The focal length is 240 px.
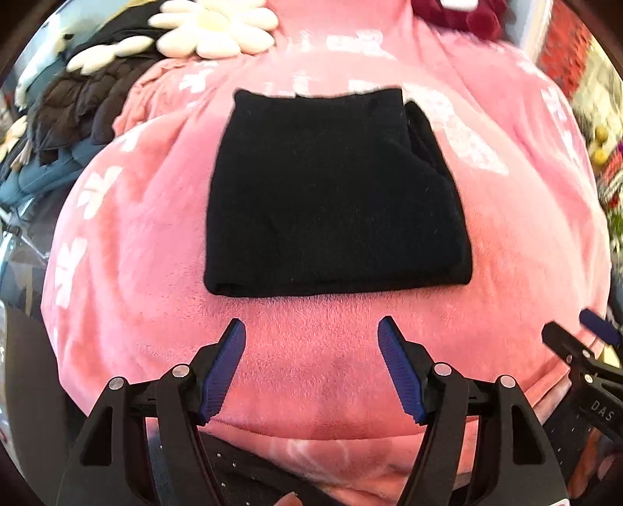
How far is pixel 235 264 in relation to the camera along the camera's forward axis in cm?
16.6

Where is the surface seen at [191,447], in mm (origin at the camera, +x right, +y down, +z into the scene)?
(-31, 47, 41)

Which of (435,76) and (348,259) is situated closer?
(348,259)

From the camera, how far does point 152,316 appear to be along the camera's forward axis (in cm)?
18.6

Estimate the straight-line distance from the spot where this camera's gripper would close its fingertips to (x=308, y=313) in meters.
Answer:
0.05

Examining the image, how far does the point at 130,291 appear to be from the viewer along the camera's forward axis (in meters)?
0.20

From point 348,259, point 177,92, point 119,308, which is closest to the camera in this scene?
point 348,259

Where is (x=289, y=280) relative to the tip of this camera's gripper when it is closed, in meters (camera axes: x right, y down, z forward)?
(-0.016, -0.021, 0.039)

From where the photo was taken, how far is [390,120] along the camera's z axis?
0.676ft

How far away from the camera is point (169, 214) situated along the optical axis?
235 millimetres

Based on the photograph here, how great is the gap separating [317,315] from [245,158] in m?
0.14

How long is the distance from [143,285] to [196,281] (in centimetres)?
7.3

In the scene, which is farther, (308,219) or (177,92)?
(177,92)

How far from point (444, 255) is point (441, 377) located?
0.399 feet

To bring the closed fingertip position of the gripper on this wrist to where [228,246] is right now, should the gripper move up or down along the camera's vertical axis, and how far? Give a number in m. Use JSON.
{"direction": "up", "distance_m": 0.045}

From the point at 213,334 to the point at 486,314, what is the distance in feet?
0.80

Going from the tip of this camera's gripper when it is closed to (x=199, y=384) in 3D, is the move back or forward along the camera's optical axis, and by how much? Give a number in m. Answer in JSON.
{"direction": "back", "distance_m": 0.063}

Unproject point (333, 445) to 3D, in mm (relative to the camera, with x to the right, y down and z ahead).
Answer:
(15, 129, 132)

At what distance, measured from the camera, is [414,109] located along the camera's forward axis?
234 mm

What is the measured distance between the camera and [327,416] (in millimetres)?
149

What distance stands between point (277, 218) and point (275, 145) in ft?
0.25

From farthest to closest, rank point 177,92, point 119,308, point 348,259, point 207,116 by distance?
point 177,92
point 207,116
point 119,308
point 348,259

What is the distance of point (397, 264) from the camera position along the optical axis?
168 mm

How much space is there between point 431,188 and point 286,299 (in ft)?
0.49

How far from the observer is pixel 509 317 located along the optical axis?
0.588 ft

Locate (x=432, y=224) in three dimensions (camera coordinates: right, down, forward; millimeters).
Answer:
(92, -28, 169)

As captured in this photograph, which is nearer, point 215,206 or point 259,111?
point 215,206
